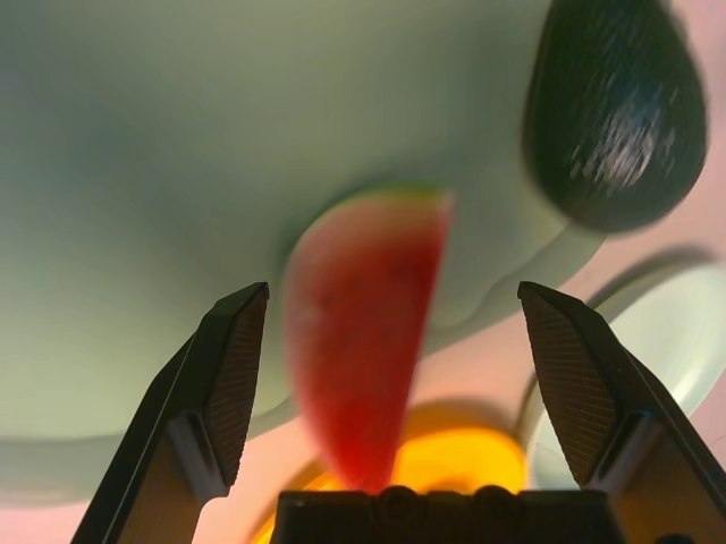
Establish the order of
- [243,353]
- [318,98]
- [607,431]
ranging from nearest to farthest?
[607,431], [243,353], [318,98]

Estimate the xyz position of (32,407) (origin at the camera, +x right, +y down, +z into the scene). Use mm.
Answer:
(-117, 49, 160)

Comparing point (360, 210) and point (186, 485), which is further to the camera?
point (360, 210)

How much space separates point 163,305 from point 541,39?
0.576 feet

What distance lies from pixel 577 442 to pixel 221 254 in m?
0.125

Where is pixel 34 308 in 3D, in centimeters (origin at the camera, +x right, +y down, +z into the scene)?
(-10.6, 1.3, 14.6)

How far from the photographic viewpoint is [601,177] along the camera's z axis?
0.176m

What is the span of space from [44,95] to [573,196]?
0.188 m

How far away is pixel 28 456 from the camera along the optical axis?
16.7cm

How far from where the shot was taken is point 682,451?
69 millimetres

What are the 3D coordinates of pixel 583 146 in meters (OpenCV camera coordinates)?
(0.089, -0.049, 0.173)

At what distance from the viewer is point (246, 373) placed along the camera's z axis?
0.109m

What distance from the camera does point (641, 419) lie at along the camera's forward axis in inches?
2.95

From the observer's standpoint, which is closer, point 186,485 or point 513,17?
point 186,485

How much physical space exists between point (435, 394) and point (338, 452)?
0.087 metres

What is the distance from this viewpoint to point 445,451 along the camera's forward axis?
0.252 m

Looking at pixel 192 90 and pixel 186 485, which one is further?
pixel 192 90

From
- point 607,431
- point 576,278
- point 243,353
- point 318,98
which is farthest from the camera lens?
point 576,278

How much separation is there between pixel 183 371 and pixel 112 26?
3.89 inches

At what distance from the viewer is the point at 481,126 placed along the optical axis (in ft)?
0.589

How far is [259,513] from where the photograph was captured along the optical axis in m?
0.230

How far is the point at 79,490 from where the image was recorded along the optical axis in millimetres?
181

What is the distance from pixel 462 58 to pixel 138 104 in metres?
0.112
